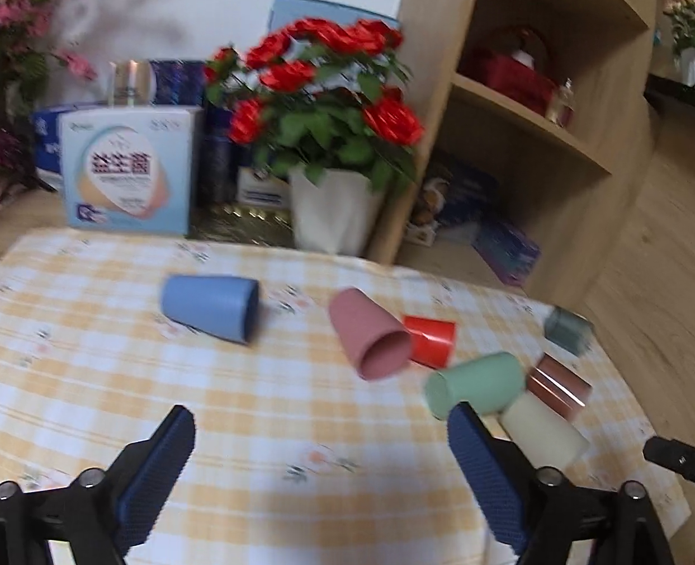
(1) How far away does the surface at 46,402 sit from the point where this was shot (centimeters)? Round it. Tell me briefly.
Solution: 23 centimetres.
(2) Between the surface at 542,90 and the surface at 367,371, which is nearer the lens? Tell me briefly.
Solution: The surface at 367,371, I think.
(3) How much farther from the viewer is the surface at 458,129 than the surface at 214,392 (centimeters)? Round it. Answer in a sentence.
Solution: It's 50 centimetres farther away.
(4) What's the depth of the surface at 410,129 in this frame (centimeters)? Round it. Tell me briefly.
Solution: 41 centimetres from the camera.
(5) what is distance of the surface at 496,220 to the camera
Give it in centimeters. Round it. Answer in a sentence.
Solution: That's 84 centimetres.
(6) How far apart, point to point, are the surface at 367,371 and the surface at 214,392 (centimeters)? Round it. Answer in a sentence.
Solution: That's roughly 17 centimetres.
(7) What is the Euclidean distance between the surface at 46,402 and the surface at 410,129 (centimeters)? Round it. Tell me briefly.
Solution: Around 52 centimetres, point to point.
